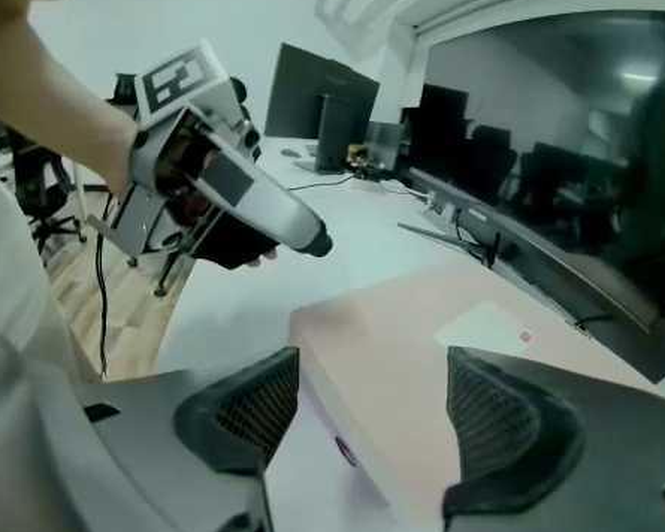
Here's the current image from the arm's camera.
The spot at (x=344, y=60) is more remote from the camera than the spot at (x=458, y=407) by 161.1 cm.
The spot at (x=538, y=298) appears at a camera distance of 32.3 cm.
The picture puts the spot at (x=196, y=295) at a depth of 26.6 cm.
